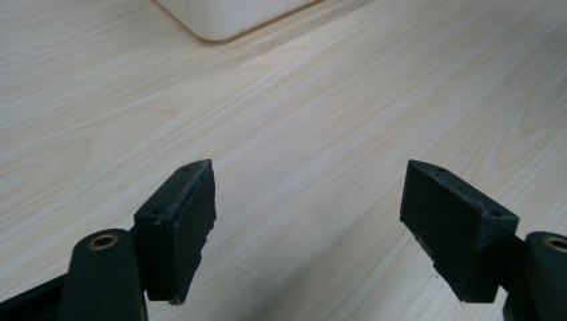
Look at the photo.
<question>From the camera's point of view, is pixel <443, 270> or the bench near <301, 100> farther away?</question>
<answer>The bench near <301, 100>.</answer>
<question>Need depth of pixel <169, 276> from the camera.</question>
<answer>Roughly 6.9 centimeters.</answer>
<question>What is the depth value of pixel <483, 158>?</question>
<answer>I'd say 19.3 centimeters.</answer>
